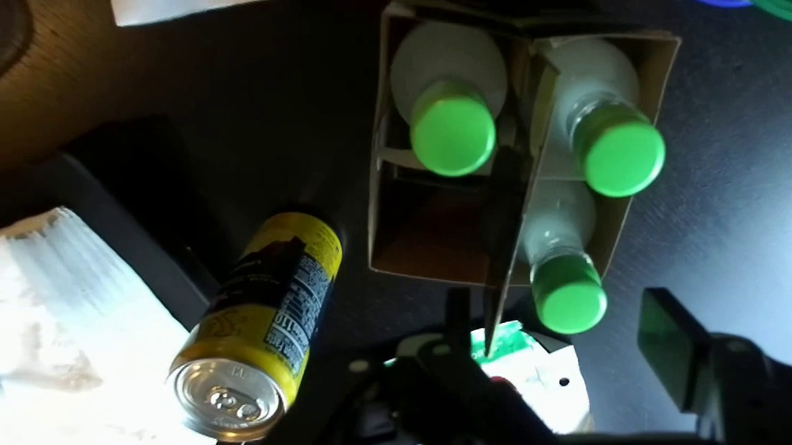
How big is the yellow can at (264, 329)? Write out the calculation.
Physical size ≈ 14.6 cm
Edges: (202, 433), (328, 225)
Size in pixels = √((328 - 202)² + (433 - 225)²) = 243 px
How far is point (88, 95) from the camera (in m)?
0.312
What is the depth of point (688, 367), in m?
0.135
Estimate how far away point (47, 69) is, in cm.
30.5
